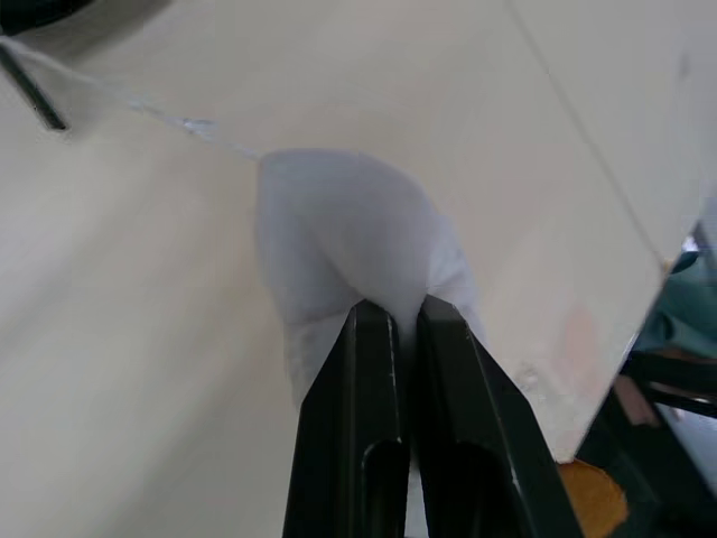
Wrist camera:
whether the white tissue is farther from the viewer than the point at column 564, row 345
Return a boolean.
false
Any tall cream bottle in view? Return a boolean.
false
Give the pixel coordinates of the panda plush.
I can't answer that: there isn't a panda plush in the photo.
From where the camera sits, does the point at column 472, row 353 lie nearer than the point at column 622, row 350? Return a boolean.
true
